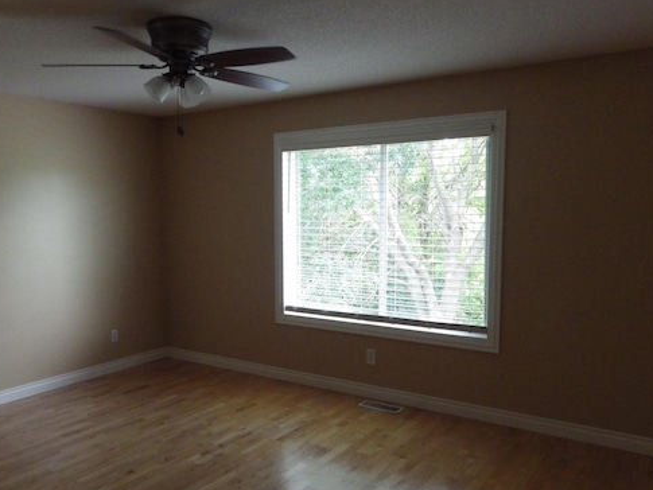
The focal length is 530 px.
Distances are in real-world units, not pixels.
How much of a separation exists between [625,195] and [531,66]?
103cm

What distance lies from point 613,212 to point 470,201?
0.90m

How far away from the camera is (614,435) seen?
11.1 feet

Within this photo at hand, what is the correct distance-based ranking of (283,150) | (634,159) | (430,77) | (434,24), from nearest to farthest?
(434,24)
(634,159)
(430,77)
(283,150)

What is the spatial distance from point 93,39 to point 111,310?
2.87 meters

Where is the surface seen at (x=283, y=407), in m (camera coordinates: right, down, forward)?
(-0.34, 1.27, 4.09)

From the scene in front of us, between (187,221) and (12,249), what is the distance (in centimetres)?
163

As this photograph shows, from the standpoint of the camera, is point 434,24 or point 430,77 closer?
point 434,24

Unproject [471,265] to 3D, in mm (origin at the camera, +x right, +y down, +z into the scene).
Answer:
(1047, 154, 3894)

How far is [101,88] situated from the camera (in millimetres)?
4007

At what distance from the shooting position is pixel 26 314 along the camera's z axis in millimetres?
4302

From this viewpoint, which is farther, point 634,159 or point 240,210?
point 240,210

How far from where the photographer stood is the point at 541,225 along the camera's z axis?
11.8 ft

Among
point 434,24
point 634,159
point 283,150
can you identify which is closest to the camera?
point 434,24

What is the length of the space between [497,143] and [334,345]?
80.5 inches

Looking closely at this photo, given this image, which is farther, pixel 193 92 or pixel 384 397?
pixel 384 397

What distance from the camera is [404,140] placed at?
408 centimetres

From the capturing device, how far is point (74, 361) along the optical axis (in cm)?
468

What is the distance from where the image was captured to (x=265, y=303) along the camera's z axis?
191 inches

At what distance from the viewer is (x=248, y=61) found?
2.59 m

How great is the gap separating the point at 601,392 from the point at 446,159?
6.13 feet

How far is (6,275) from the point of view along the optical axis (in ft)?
13.6

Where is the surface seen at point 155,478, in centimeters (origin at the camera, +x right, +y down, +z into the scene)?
(-97, 133, 294)
